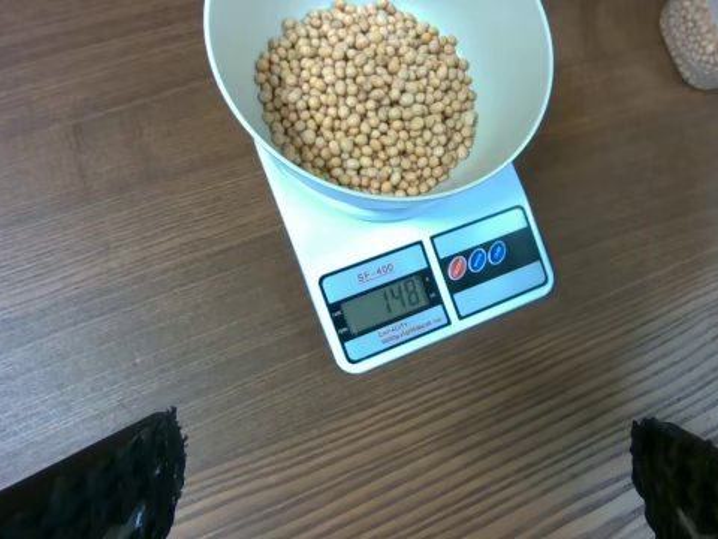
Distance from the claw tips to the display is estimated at 205 millimeters.
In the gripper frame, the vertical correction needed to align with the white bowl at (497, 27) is 75 millimeters up.
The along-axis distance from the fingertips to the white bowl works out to 242 millimeters.
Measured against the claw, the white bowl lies right.
